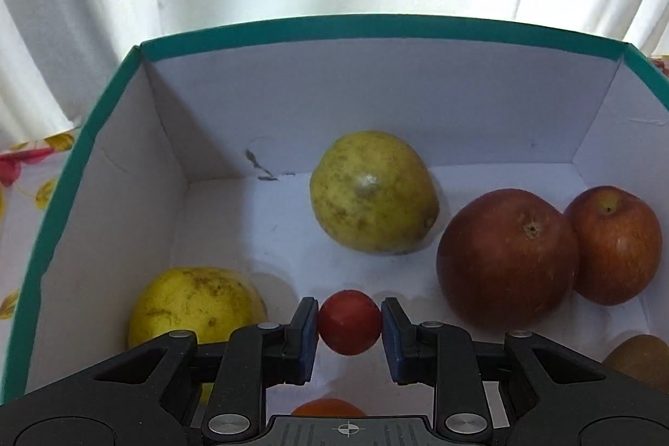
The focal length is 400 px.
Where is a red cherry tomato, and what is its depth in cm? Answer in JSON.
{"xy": [350, 317], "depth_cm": 12.9}
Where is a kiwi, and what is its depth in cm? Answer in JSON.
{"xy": [642, 356], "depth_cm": 14.6}
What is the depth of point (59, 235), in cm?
11.0
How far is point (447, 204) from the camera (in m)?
0.249
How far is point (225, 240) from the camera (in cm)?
23.0
